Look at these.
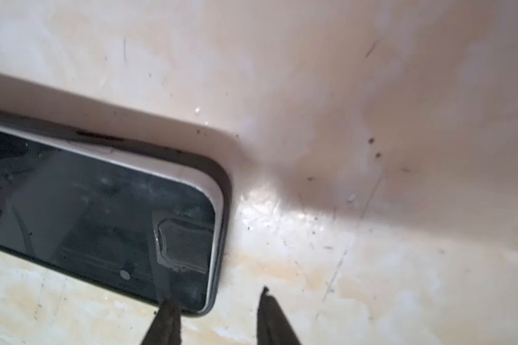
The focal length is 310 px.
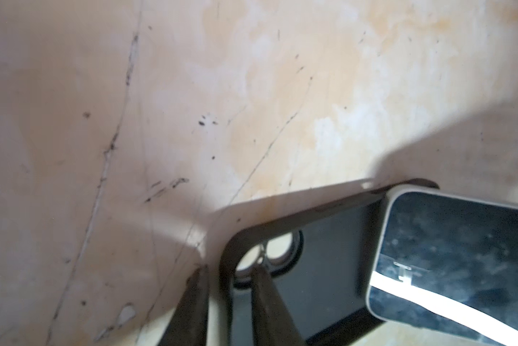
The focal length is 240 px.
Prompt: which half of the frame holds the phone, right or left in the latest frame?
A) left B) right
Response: B)

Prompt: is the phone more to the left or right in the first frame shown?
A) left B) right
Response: A)

